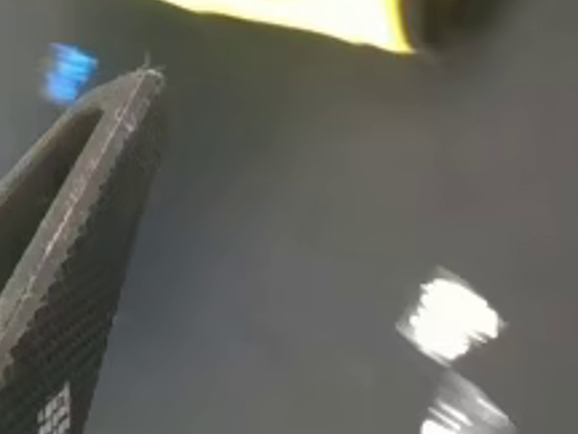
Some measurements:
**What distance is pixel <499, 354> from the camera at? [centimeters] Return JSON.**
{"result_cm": 28.6}

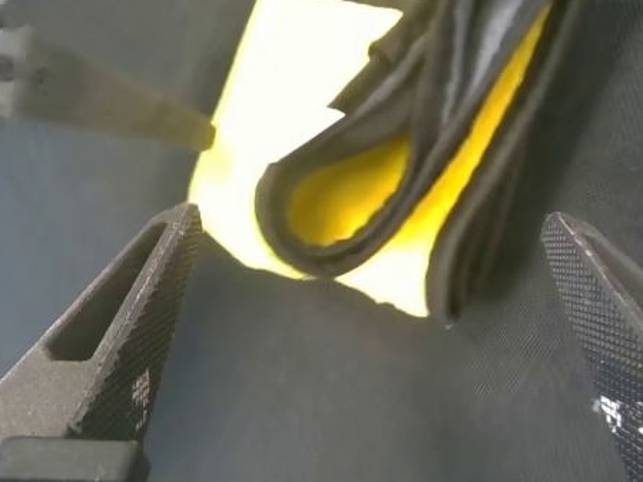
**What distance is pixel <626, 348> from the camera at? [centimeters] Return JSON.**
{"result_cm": 9.0}

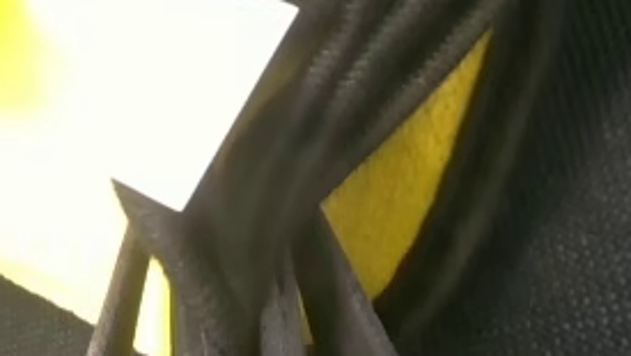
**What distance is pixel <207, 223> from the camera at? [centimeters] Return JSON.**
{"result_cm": 9.4}

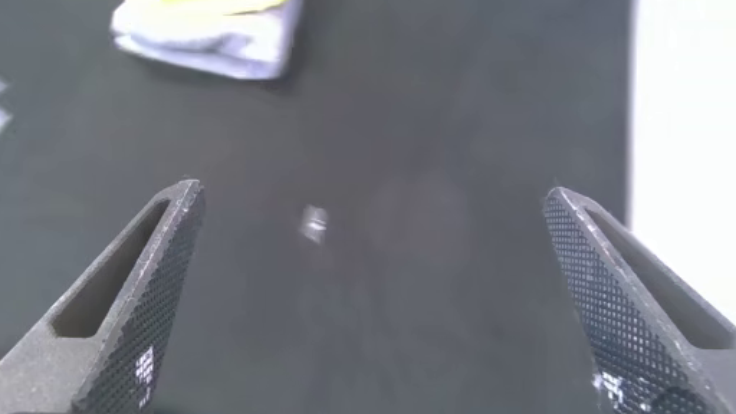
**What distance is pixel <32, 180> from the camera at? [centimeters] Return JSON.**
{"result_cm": 39.3}

